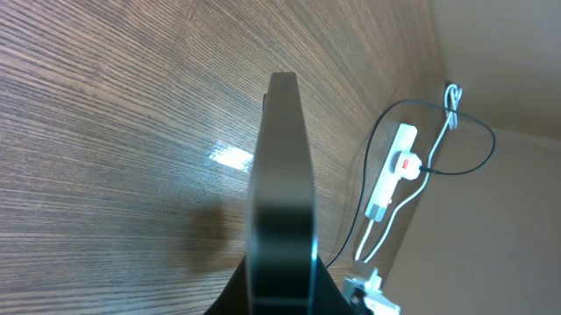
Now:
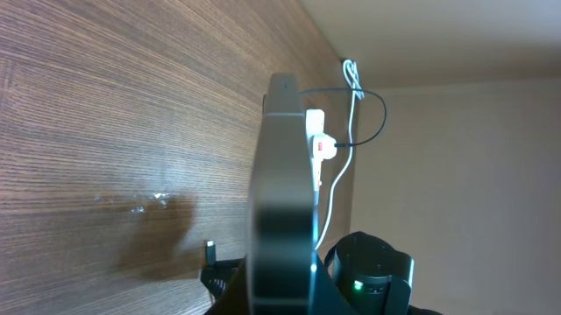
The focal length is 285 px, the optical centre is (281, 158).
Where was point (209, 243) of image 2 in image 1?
hidden
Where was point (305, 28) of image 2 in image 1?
[427, 39]
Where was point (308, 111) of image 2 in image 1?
[403, 125]
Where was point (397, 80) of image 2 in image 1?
[501, 120]
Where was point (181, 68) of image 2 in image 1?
[316, 46]
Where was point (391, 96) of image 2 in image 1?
[486, 136]
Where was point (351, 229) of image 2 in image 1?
[397, 258]
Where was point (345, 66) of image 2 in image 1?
[449, 91]
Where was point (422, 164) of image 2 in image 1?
[502, 217]
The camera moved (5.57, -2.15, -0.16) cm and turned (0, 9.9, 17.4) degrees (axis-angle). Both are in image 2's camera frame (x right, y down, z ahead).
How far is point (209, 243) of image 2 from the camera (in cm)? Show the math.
In image 1: hidden, so can't triangulate
Estimated depth ≈ 35.9 cm
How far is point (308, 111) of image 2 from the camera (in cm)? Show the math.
In image 1: (403, 125)
Lens distortion: small
Without the rotation = (403, 125) rotated by (0, -9.9, -17.4) degrees = (335, 101)
Shift in x = 335 - 308 = 27 px
Pixels from centre = 335 - 281 = 54 px
Depth = (focal length × move right - pixels from centre × move ahead) / shift = (285 × 5.57 - 54 × (-0.16)) / 27 = (1587.45 - (-8.64)) / 27 = 1596.09 / 27 = 59.1 cm
